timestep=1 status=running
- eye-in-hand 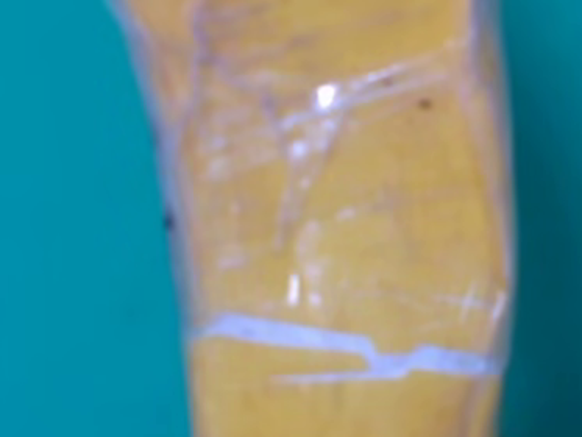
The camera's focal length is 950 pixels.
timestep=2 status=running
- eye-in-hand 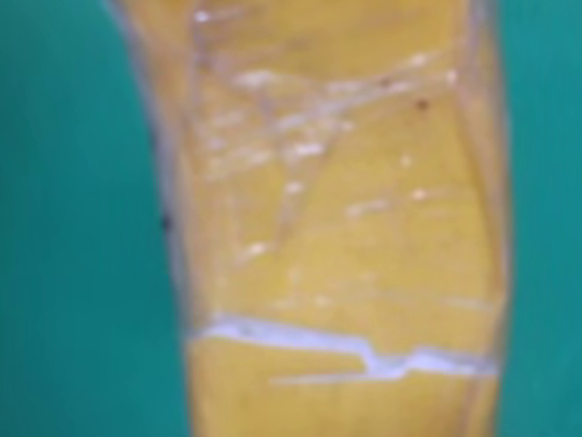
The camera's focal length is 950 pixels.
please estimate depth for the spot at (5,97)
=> 29.3 centimeters
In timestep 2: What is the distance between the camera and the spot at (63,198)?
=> 29.8 centimeters
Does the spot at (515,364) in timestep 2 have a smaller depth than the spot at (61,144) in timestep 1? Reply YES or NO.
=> NO
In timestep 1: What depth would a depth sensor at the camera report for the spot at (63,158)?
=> 27.1 centimeters
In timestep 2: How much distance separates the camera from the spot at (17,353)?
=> 30.2 centimeters
